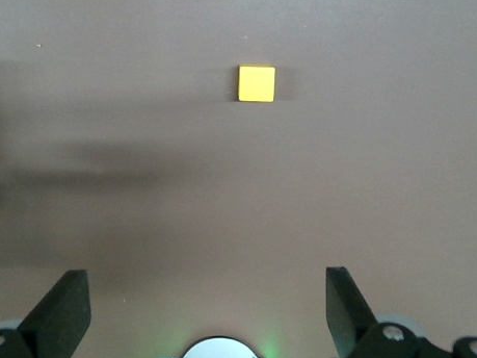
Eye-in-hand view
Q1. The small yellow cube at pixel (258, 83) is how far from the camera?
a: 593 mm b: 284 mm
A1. a

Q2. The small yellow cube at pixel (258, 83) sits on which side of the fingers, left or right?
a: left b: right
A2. b

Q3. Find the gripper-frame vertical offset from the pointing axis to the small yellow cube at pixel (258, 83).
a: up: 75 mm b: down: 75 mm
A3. a

